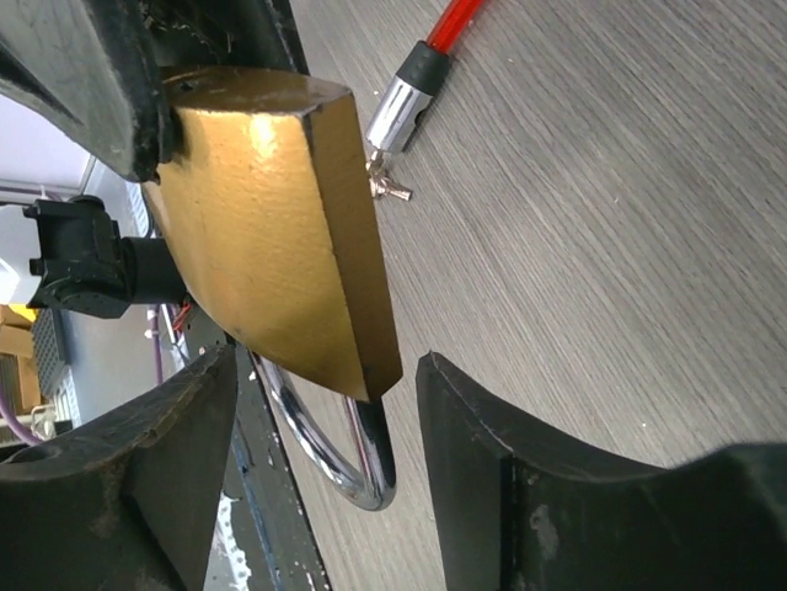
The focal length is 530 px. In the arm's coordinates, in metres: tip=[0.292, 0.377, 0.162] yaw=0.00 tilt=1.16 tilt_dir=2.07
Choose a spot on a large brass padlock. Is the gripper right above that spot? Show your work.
Large brass padlock: at (260, 197)
Where the gripper would land: (562, 345)
Gap right in the image ≈ 0.051 m (as if seen from straight overhead; perspective puts the point's pixel left of the landing spot)
Gap up in the image ≈ 0.027 m
Image right, in the arm's axes = (cos(yaw), sin(yaw)) = (cos(0.00), sin(0.00)) = (1.000, 0.000)
Image up, in the arm's axes = (-sin(yaw), cos(yaw)) = (0.000, 1.000)
Move = gap right × image right + gap up × image up = 0.051 × (1.000, 0.000) + 0.027 × (0.000, 1.000) = (0.051, 0.027) m
Goal = tip + move = (0.292, 0.377) + (0.051, 0.027) = (0.343, 0.404) m
Distance to move = √(0.051² + 0.027²) = 0.058 m
Lined up (within 0.02 m)? 0.058 ≥ 0.02, so no
